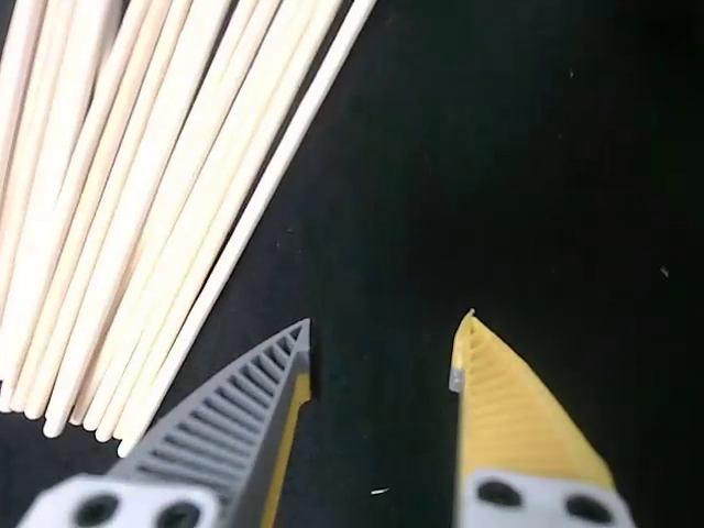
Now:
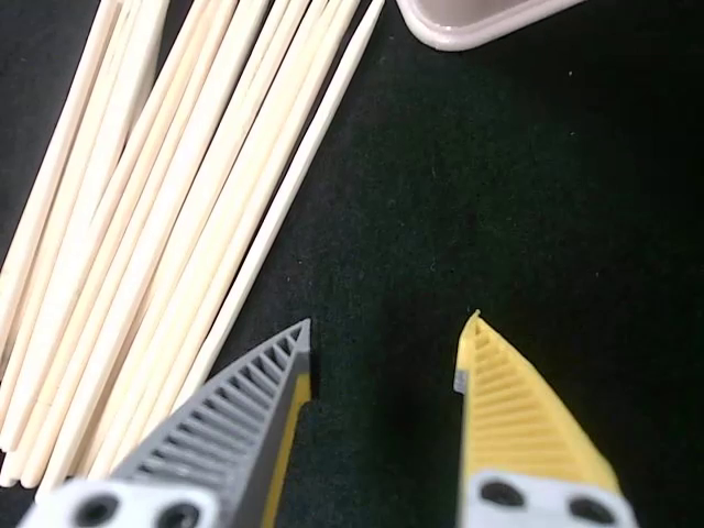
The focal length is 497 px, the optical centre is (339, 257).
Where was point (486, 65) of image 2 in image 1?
[493, 44]
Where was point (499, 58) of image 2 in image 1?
[507, 39]
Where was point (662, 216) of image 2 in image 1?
[622, 223]
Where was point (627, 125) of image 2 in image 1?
[612, 132]
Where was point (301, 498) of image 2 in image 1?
hidden
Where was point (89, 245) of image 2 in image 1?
[65, 196]
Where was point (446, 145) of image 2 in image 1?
[442, 129]
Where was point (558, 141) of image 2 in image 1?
[547, 139]
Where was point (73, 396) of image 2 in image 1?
[67, 346]
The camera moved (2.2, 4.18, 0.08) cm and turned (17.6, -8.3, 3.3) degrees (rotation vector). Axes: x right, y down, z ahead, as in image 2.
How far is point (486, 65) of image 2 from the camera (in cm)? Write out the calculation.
In image 1: (493, 44)
Lens distortion: small
Without the rotation = (493, 44) rotated by (-17.6, 8.3, -3.3) degrees = (552, 192)
Shift in y = 192 - 65 = 127 px
Pixels from centre = 192 - 257 = -65 px
Depth = (focal length * move down - pixels from centre * move ahead) / shift = (497 * 4.18 - (-65) * 0.08) / 127 = (2077.46 - (-5.2)) / 127 = 2082.66 / 127 = 16.4 cm
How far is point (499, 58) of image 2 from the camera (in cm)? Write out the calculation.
In image 1: (507, 39)
Lens distortion: small
Without the rotation = (507, 39) rotated by (-17.6, 8.3, -3.3) degrees = (565, 186)
Shift in y = 186 - 58 = 128 px
Pixels from centre = 186 - 257 = -71 px
Depth = (focal length * move down - pixels from centre * move ahead) / shift = (497 * 4.18 - (-71) * 0.08) / 128 = (2077.46 - (-5.68)) / 128 = 2083.14 / 128 = 16.3 cm
